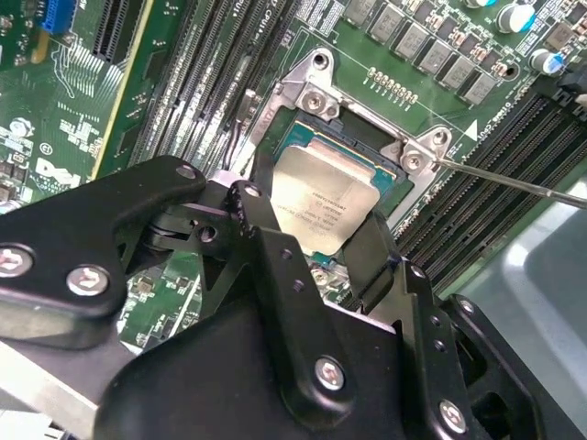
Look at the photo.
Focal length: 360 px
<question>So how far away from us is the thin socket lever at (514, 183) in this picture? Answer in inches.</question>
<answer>About 4.3 in.</answer>
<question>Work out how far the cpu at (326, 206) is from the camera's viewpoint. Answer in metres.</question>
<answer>About 0.146 m.</answer>
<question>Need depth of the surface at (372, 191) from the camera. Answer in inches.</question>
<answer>About 5.6 in.</answer>
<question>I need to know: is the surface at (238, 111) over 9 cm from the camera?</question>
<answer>Yes.</answer>
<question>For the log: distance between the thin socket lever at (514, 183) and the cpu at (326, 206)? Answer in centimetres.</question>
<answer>About 6.5 cm.</answer>
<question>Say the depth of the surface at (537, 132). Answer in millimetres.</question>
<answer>About 139 mm.</answer>
